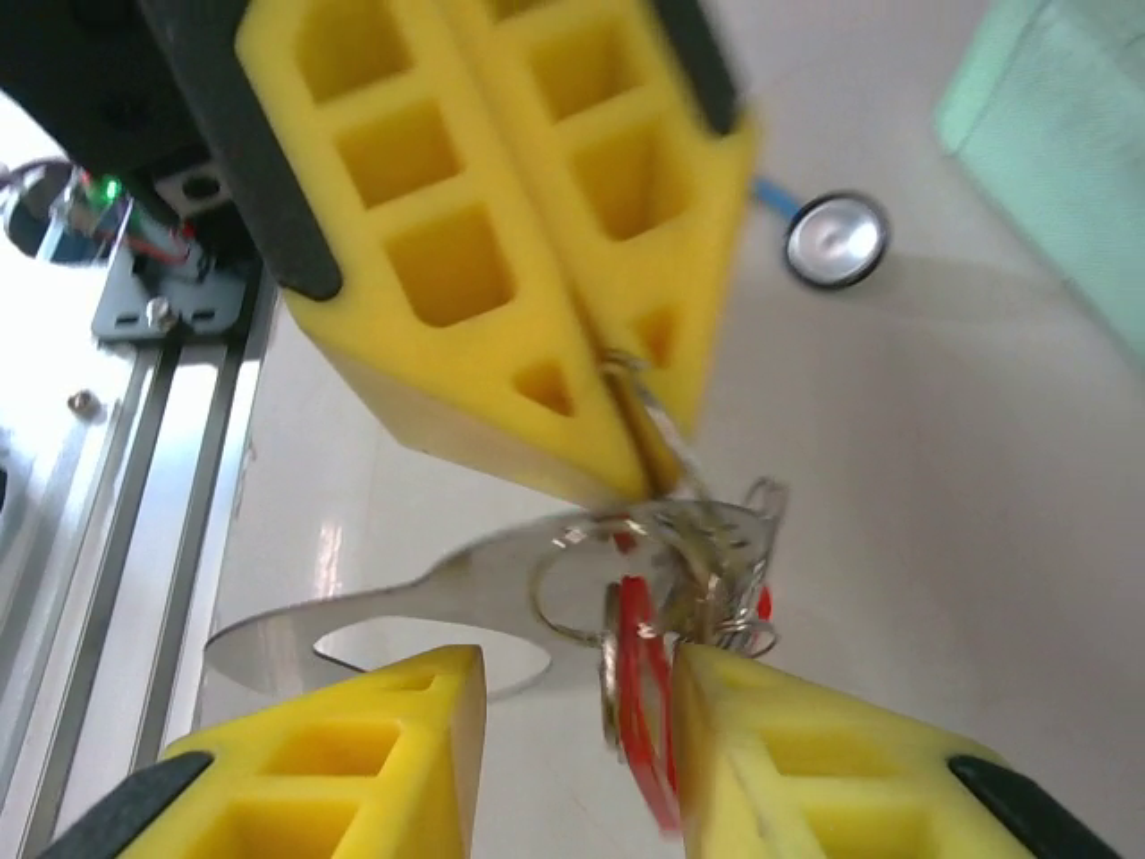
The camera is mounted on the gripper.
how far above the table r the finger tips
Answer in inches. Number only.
6.2

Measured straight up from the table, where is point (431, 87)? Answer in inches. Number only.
8.4

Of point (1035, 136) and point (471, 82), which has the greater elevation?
point (471, 82)

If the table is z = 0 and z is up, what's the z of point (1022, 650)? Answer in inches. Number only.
0.0

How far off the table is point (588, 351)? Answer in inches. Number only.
7.8

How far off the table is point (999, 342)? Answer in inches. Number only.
0.0

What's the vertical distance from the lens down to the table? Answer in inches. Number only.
10.1

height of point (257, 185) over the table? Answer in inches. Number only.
8.3

